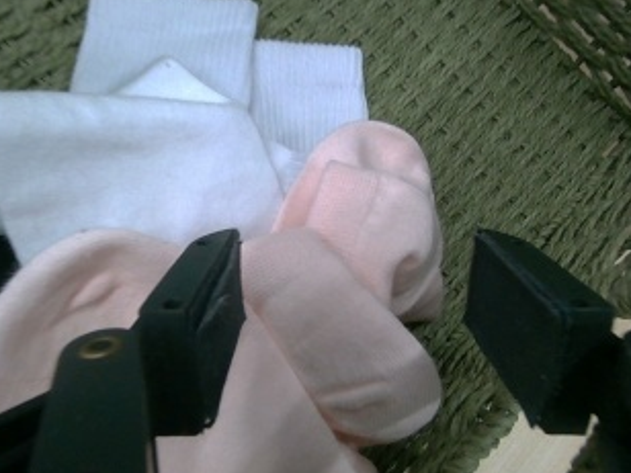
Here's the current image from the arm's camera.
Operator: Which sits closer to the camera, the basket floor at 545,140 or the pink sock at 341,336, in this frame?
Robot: the pink sock
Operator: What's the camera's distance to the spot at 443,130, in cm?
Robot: 21.1 centimetres
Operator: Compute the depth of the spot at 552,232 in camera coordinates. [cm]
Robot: 20.7 centimetres
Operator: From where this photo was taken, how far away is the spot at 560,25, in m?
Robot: 0.225 metres
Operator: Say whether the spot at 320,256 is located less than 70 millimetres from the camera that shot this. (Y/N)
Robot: N
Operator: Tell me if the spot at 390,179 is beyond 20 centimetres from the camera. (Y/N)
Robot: N
